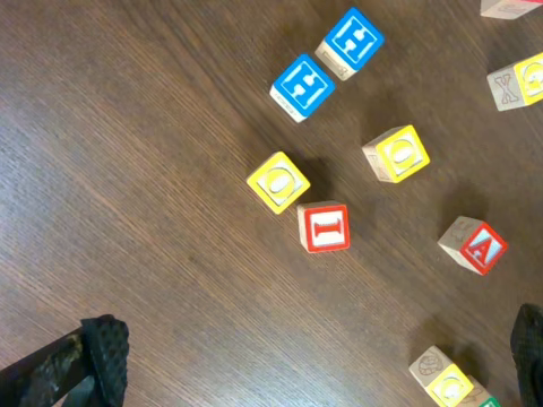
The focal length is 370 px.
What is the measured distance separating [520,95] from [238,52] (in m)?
0.205

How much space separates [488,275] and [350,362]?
0.448 ft

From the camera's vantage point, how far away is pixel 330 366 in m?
0.289

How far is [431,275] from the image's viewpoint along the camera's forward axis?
0.943 ft

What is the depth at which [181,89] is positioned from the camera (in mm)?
259

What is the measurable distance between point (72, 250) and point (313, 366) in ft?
0.645

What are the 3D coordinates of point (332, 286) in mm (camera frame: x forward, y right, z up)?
(282, 47, -65)

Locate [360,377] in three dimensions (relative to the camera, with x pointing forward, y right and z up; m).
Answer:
(0.292, 0.073, -0.141)

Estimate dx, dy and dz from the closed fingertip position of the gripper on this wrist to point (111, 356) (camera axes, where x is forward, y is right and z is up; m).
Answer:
(-0.008, -0.045, -0.001)

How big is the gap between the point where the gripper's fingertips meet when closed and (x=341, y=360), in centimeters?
22.0

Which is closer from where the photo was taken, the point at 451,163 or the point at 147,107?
the point at 147,107

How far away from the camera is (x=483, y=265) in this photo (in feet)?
0.844

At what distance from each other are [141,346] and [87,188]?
0.119 meters

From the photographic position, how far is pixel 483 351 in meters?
0.298

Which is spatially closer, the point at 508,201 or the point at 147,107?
the point at 147,107

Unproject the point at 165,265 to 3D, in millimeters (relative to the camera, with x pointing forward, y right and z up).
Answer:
(271, -75, -44)

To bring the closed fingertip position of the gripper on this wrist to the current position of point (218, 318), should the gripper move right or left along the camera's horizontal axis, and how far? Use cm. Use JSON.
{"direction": "left", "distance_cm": 4.7}

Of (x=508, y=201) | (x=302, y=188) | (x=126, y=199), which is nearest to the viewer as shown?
(x=302, y=188)

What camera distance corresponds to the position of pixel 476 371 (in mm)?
300

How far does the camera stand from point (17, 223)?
0.856 ft

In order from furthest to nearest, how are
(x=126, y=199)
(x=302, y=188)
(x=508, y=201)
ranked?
(x=508, y=201) → (x=126, y=199) → (x=302, y=188)

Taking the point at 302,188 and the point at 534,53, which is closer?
the point at 302,188

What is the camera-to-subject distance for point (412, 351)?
0.293 metres

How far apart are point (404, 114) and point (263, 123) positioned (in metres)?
0.108

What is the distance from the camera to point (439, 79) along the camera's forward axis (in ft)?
0.891

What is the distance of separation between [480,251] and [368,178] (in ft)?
0.324

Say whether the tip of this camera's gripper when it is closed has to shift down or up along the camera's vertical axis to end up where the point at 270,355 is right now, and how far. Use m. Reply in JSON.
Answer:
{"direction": "down", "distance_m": 0.083}
